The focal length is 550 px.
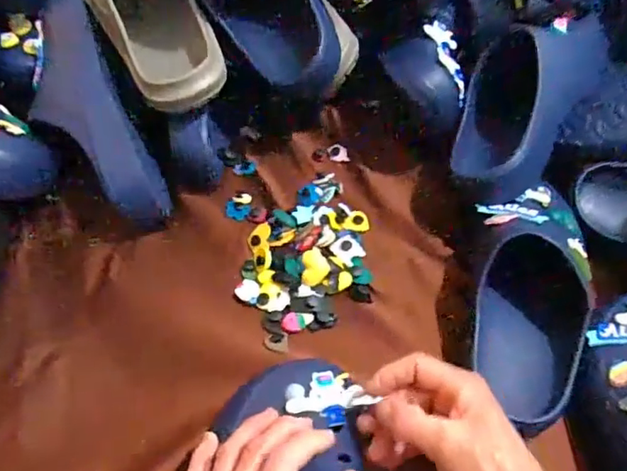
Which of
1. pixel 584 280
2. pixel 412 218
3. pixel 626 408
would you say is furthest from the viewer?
pixel 412 218

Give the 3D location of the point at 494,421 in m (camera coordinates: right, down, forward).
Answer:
(0.113, 0.116, 0.346)

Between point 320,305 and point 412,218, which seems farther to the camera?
point 412,218

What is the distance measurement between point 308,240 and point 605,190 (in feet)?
1.030

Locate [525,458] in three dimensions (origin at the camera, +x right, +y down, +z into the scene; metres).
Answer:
(0.127, 0.134, 0.333)

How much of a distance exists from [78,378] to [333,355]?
0.222 metres

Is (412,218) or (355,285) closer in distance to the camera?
(355,285)

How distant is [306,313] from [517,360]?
0.189 m

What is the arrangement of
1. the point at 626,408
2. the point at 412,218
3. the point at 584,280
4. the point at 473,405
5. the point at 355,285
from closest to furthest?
the point at 473,405
the point at 626,408
the point at 584,280
the point at 355,285
the point at 412,218

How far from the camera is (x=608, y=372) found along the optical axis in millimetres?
441

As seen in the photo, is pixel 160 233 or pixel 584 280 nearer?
pixel 584 280

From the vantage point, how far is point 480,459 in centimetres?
32.7

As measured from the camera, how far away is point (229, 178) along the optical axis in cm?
63.0

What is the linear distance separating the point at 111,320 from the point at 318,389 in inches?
8.75

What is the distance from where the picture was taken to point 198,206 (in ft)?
1.956

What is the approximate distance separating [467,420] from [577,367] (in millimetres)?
170

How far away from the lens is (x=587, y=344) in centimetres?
46.2

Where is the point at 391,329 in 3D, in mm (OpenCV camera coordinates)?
(73, 87, 514)

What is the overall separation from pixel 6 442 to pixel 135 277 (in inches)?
6.84

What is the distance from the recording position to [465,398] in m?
0.352

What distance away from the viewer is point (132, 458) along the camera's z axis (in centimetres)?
45.5

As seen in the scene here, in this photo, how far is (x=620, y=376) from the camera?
43.3cm

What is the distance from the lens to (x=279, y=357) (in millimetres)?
478
